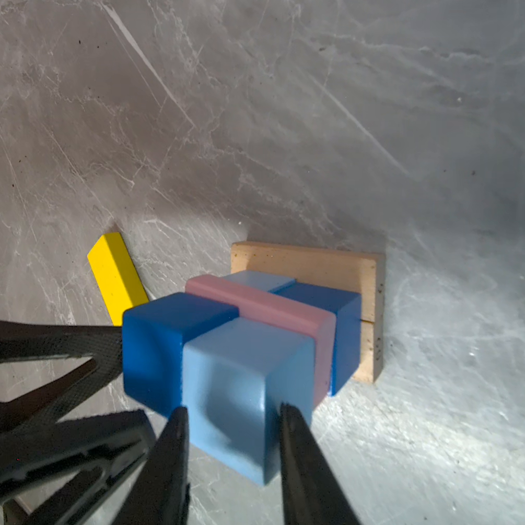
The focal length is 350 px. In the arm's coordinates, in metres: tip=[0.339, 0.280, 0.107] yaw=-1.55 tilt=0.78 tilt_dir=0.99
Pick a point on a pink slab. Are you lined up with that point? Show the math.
Pink slab: at (261, 306)
Going straight down, the gripper lands at: (232, 423)
Offset right in the picture ≈ -0.011 m (measured in the arm's xy plane; from this camera angle, the point appears right of the landing spot)
Offset up in the picture ≈ 0.021 m
Picture right, in the arm's axes = (cos(yaw), sin(yaw)) = (cos(-1.55), sin(-1.55)) = (0.021, -1.000)
Picture up, in the arm's axes = (-sin(yaw), cos(yaw)) = (1.000, 0.021)
Move = offset right × picture right + offset up × picture up = -0.011 × (0.021, -1.000) + 0.021 × (1.000, 0.021) = (0.021, 0.011) m
New position = tip + move = (0.339, 0.280) + (0.021, 0.011) = (0.360, 0.291) m
Length of the move = √(0.021² + 0.011²) = 0.024 m
Lined up (within 0.02 m)? 0.024 ≥ 0.02, so no
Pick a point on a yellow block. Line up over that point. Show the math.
Yellow block: at (112, 265)
Going straight down, the gripper lands at: (232, 423)
Offset right in the picture ≈ -0.169 m
Offset up in the picture ≈ 0.013 m
Picture right, in the arm's axes = (cos(yaw), sin(yaw)) = (cos(-1.55), sin(-1.55)) = (0.021, -1.000)
Picture up, in the arm's axes = (-sin(yaw), cos(yaw)) = (1.000, 0.021)
Move = offset right × picture right + offset up × picture up = -0.169 × (0.021, -1.000) + 0.013 × (1.000, 0.021) = (0.009, 0.169) m
New position = tip + move = (0.339, 0.280) + (0.009, 0.169) = (0.348, 0.449) m
Length of the move = √(0.009² + 0.169²) = 0.169 m
Lined up before the move (within 0.02 m)? 0.169 ≥ 0.02, so no
